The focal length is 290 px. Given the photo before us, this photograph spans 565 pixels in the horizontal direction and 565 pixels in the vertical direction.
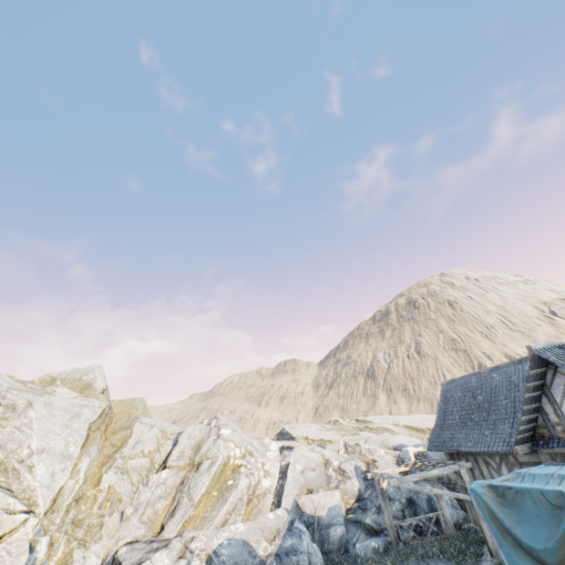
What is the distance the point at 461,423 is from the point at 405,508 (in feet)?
19.1

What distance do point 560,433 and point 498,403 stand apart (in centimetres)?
320

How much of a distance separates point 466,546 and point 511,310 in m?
80.3

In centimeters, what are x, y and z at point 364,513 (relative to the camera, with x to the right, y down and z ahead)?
(432, 1226, 1533)

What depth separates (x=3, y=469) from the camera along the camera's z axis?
1368 centimetres

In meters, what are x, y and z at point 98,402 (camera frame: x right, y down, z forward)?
(-12.22, 8.03, 19.32)

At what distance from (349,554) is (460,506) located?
7.05m

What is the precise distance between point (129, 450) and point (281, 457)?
965 cm

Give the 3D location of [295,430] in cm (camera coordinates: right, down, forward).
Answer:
(140, 1563, 3049)

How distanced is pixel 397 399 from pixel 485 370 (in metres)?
57.2

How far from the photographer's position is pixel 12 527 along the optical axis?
1186 centimetres

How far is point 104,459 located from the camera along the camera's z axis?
1697 centimetres

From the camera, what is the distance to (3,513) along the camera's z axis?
12007mm

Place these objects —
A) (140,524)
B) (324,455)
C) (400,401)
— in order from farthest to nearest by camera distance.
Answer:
(400,401), (324,455), (140,524)

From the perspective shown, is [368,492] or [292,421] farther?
[292,421]

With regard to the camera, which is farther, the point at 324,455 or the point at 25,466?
the point at 324,455

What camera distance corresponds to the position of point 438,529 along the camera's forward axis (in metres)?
13.8

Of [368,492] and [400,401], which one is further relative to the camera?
[400,401]

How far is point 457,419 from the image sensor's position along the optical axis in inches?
557

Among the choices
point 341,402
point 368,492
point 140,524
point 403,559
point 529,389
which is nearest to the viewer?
point 529,389

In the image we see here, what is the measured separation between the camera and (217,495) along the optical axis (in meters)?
15.1

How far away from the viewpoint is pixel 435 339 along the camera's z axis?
75482 millimetres

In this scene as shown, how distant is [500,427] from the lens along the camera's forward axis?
11.8 meters
